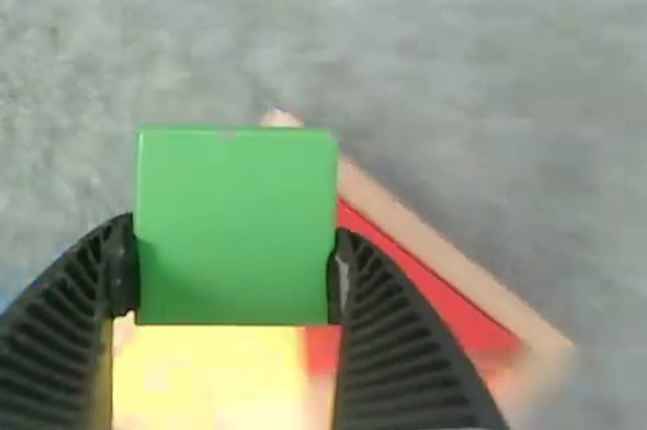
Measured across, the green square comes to 1.5 inches.
